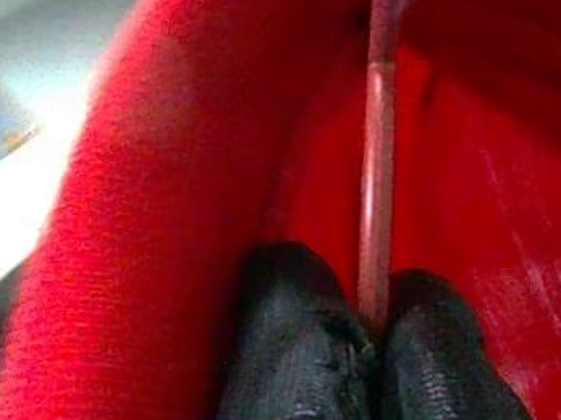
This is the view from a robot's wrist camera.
<question>Depth check: is point 267,175 in front of point 555,249 from the camera's point of view? Write 1 for yes and 0 for no.</question>
<answer>1</answer>
<question>What's the z-distance of point 160,285 from the camera? (Unit: inches) Roughly is fine.</question>
<answer>3 in</answer>
<question>Tell me the distance from the camera to point 233,94. (Unit: inches) Roughly is fine.</question>
<answer>3 in</answer>
<question>Point 430,346 is how far from the camera? (Unit: inches) Roughly is fine.</question>
<answer>3 in</answer>
<question>Note to self: check how much farther point 519,146 is from the camera than point 101,280. (Unit: inches) Roughly is fine.</question>
<answer>2 in</answer>
<question>Could you work out the distance between point 267,175 and point 519,146? (Unit: inches) Roughly is fine.</question>
<answer>2 in</answer>
